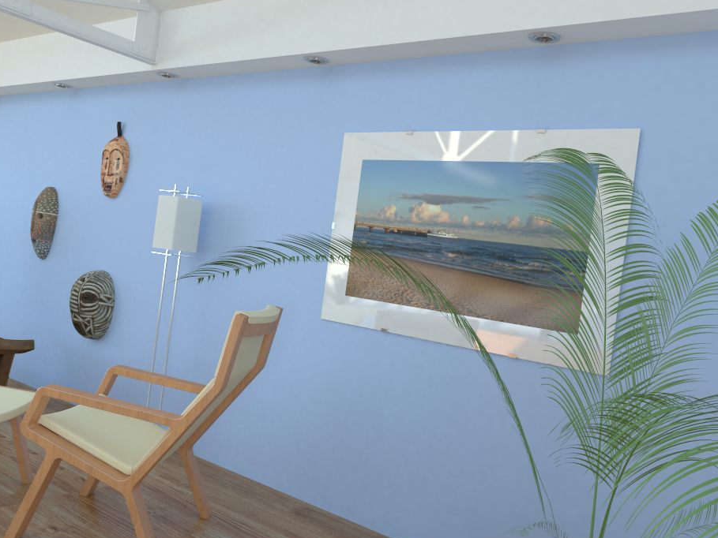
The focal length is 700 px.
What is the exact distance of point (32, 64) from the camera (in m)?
5.02

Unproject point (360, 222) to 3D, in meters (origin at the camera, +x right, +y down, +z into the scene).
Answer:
(0.01, -0.23, 3.39)

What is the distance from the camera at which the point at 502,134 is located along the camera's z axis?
297 centimetres

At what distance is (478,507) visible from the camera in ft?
9.63

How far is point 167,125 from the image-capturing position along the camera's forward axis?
4351 millimetres

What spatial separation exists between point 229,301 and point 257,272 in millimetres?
268

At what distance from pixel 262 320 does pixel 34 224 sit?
10.2 feet

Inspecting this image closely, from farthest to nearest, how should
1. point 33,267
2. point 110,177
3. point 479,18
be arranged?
1. point 33,267
2. point 110,177
3. point 479,18

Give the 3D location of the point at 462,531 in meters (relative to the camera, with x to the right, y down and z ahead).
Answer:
(0.43, 1.10, 2.97)

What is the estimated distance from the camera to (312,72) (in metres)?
3.65

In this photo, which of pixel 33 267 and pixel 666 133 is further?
pixel 33 267

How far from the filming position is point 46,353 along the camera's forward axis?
5.01 meters

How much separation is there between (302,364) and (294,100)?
4.57 ft

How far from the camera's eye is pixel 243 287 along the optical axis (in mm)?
3851

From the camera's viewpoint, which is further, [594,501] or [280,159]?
[280,159]

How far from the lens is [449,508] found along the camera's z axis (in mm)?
3015

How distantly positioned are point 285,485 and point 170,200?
1663 millimetres

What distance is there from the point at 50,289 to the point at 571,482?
12.8ft

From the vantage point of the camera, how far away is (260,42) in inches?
142

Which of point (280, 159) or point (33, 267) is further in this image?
point (33, 267)

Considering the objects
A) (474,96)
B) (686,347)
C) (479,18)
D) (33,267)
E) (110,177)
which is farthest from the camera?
(33,267)

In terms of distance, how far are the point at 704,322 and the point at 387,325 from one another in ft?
4.37

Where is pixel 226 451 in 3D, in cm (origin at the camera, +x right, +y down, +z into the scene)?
(-73, 100, 384)
